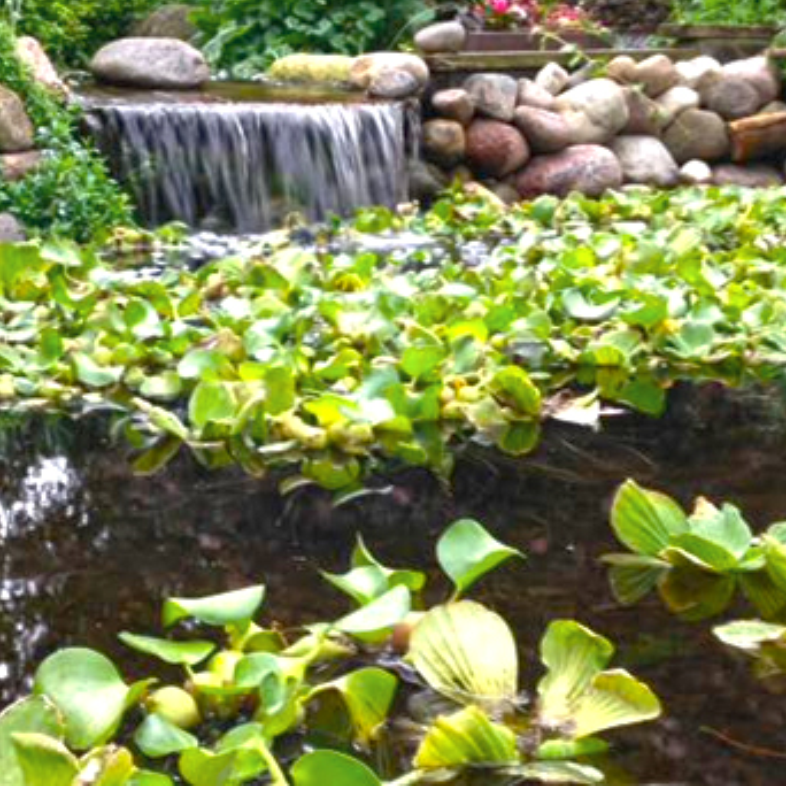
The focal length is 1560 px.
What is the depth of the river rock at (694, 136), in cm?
816.4
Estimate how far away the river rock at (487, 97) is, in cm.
795.7
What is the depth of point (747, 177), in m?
8.12
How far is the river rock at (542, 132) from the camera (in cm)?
789.8
